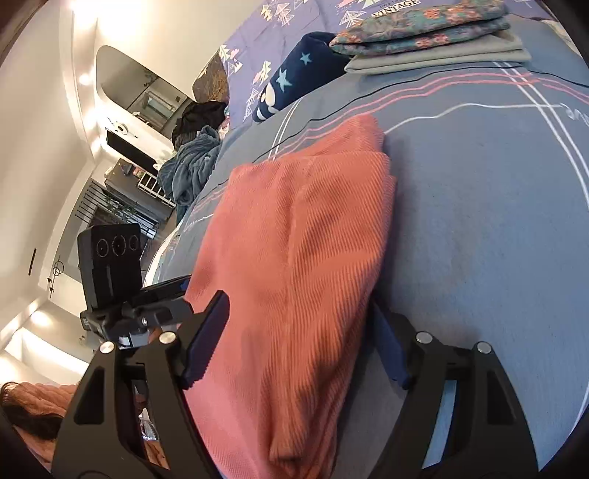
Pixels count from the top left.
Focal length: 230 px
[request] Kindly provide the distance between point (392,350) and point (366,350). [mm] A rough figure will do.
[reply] approximately 25 mm
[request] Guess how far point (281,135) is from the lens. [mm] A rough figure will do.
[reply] approximately 309 mm
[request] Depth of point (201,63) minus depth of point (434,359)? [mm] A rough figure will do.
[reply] approximately 1187 mm
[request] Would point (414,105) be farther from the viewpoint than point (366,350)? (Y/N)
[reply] Y
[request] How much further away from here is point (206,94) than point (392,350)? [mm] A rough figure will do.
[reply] approximately 1200 mm
